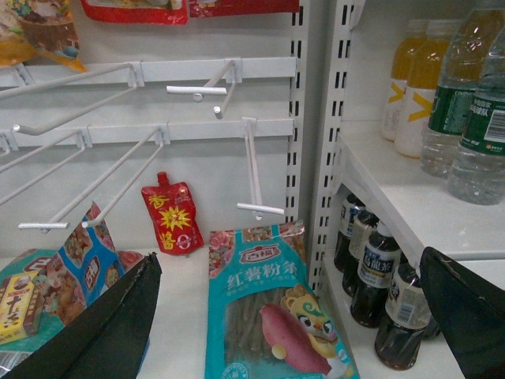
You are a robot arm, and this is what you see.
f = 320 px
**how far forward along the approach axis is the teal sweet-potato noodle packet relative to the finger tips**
23.6 centimetres.

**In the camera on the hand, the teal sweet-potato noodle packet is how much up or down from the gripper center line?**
31.1 centimetres down.

